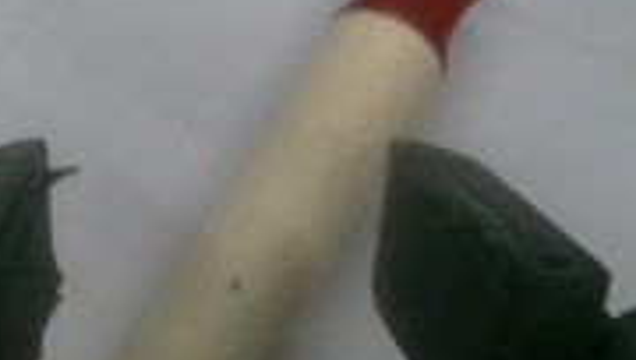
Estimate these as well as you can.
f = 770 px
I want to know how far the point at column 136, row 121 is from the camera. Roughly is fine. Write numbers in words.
fifteen centimetres

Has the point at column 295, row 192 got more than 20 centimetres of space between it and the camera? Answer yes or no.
no

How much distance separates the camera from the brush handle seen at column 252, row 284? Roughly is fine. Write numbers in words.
twelve centimetres

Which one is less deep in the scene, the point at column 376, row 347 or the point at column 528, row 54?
the point at column 376, row 347

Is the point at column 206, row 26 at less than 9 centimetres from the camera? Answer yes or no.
no

